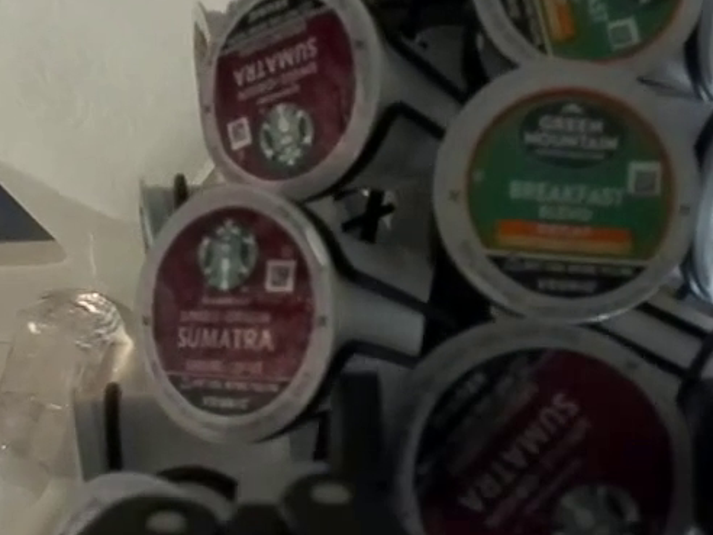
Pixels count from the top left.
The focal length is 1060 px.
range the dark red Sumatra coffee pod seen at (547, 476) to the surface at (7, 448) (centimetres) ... 57.0
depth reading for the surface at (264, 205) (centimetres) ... 19.1
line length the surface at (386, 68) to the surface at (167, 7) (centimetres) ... 21.5
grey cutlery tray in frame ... False
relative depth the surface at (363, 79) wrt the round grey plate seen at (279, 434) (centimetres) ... Not in this picture
